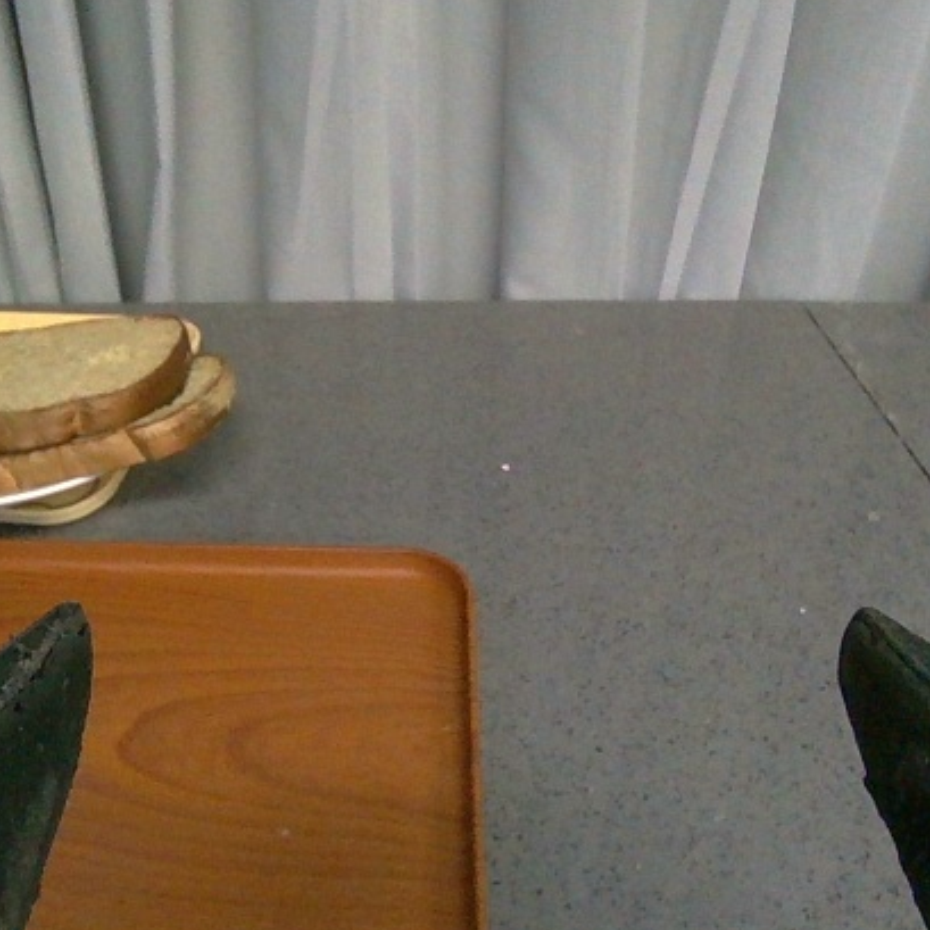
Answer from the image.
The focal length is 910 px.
Checking: how far is the sandwich @ [39, 385] from my camera right now? [cm]
The sandwich @ [39, 385] sits about 47.0 centimeters away.
Give me the side offset to the sandwich @ [39, 385], measured from the fingertips. [cm]
Should be 19.2 centimeters left.
